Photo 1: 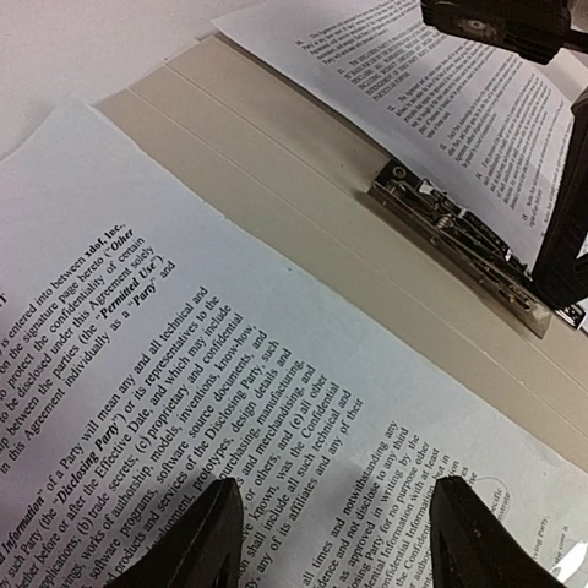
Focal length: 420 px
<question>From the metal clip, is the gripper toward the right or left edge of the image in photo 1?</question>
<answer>left</answer>
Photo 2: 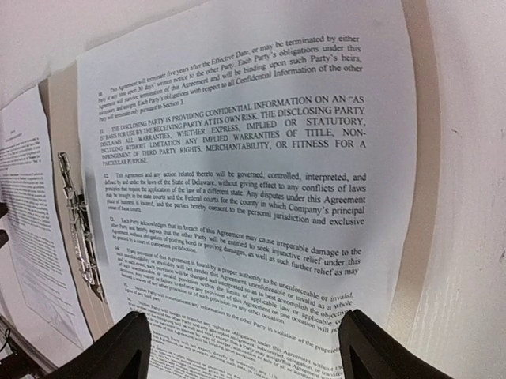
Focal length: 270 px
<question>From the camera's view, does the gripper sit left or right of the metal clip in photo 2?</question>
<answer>right</answer>
